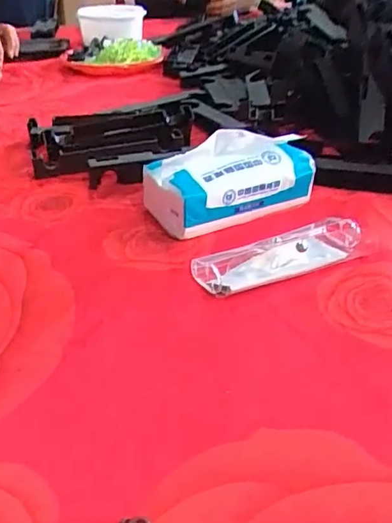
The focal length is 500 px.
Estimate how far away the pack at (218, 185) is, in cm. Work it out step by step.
Endpoints: (145, 207), (310, 154)
Actual size ≈ 18.1 cm
Apparent size = √((310 − 145)² + (207 − 154)²) = 173 px
Distance from the camera = focal length × actual size / apparent size = 500 × 18.1 / 173 = 52.3 cm
